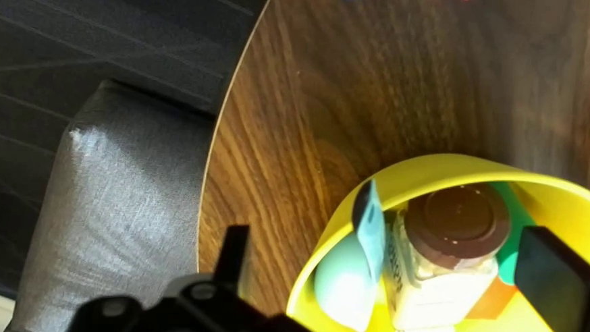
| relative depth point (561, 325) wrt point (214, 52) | -42 inches |
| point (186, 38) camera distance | 47 inches |
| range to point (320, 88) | 10 inches |
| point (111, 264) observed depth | 43 inches |
